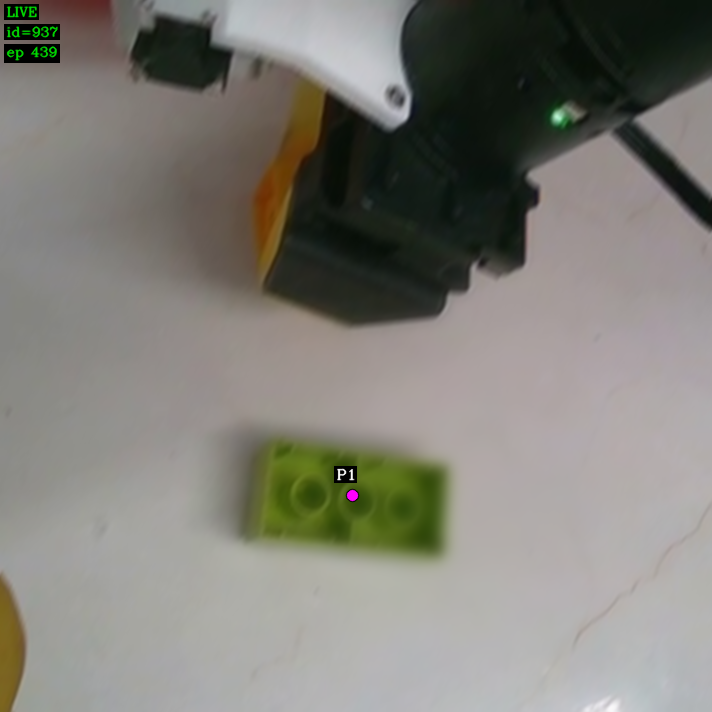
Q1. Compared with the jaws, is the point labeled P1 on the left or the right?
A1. left

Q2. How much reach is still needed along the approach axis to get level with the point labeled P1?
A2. 16.2 centimeters

